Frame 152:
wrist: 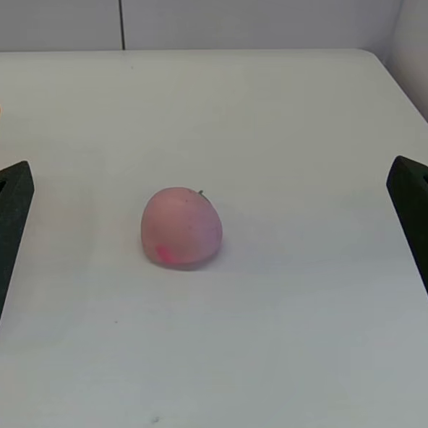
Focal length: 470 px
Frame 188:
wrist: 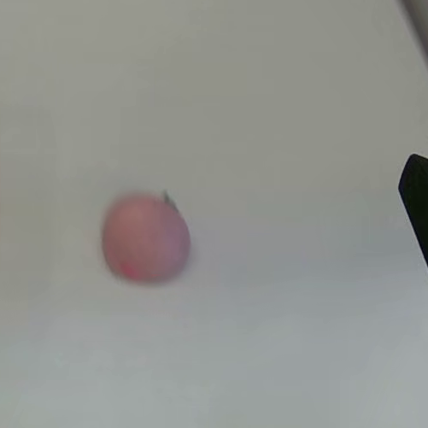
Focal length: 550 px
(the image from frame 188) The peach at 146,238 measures 6.5 centimetres across.
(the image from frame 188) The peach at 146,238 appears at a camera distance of 37.8 centimetres.
